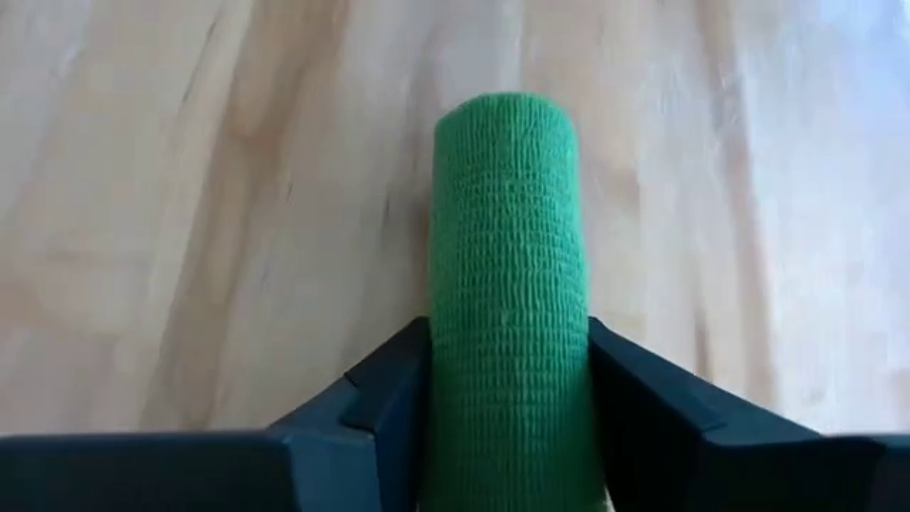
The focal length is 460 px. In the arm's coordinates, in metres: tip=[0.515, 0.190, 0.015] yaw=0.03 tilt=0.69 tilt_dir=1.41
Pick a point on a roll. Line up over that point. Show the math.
Roll: pixel (508, 270)
Going straight down, the gripper lands at: (507, 335)
Gap right in the picture: about -0.005 m
Gap up in the picture: about 0.009 m
Picture right, in the arm's axes = (cos(yaw), sin(yaw)) = (cos(0.03), sin(0.03)) = (1.000, 0.030)
Picture up, in the arm's axes = (-sin(yaw), cos(yaw)) = (-0.030, 1.000)
Move = gap right * picture right + gap up * picture up = -0.005 * (1.000, 0.030) + 0.009 * (-0.030, 1.000) = (-0.005, 0.009) m
New position = tip + move = (0.515, 0.190) + (-0.005, 0.009) = (0.510, 0.199) m
Distance to move = sqrt((-0.005)^2 + 0.009^2) = 0.010 m
Already lined up (within 0.02 m)? 0.010 < 0.02, so yes
